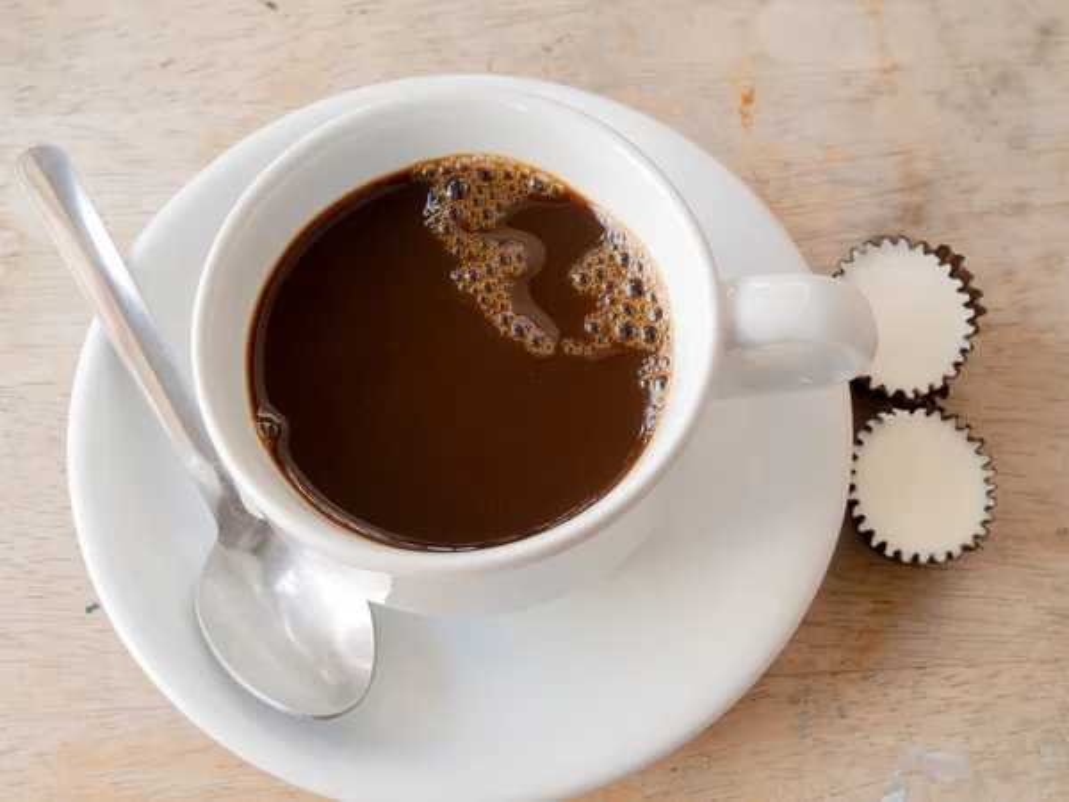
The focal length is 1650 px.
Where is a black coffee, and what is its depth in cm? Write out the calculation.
Location: (458, 357)
Edges: (255, 410), (665, 303)
Size in pixels = √((665 − 255)² + (410 − 303)²) = 424 px
Real size ≈ 7.3 cm
Distance = focal length × real size ÷ size in pixels = 1650 × 7.3 ÷ 424 = 28.4 cm
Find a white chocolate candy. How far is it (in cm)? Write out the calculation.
Location: (911, 314)
Edges: (886, 239), (936, 389)
Size in pixels = √((936 − 886)² + (389 − 239)²) = 158 px
Real size ≈ 3.2 cm
Distance = focal length × real size ÷ size in pixels = 1650 × 3.2 ÷ 158 = 33.4 cm
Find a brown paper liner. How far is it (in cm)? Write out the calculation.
Location: (973, 321)
Edges: (922, 405), (938, 246)
Size in pixels = √((938 − 922)² + (405 − 246)²) = 160 px
Real size ≈ 3.2 cm
Distance = focal length × real size ÷ size in pixels = 1650 × 3.2 ÷ 160 = 33.0 cm
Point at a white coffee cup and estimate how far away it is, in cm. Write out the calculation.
Location: (615, 184)
Edges: (193, 323), (872, 344)
Size in pixels = √((872 − 193)² + (344 − 323)²) = 679 px
Real size ≈ 11.0 cm
Distance = focal length × real size ÷ size in pixels = 1650 × 11.0 ÷ 679 = 26.7 cm
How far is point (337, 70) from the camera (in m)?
0.364
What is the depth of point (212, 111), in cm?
36.0
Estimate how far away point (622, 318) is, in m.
0.286
